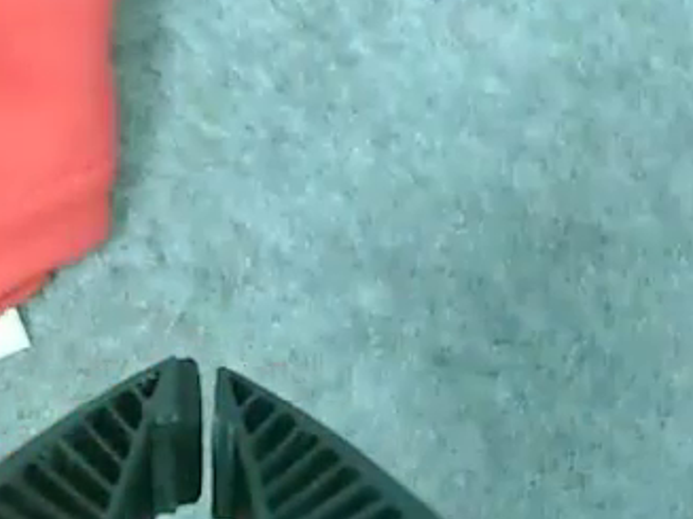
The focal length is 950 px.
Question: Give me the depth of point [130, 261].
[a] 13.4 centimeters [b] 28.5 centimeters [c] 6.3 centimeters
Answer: [b]

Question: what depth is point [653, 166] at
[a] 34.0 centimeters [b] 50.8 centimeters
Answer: [a]

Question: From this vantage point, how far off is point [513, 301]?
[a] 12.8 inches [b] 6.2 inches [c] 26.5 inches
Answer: [a]

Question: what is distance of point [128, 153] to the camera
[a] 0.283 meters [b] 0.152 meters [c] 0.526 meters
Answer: [a]

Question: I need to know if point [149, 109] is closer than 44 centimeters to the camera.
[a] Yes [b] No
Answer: [a]

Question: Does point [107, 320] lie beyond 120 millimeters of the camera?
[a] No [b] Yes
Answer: [b]

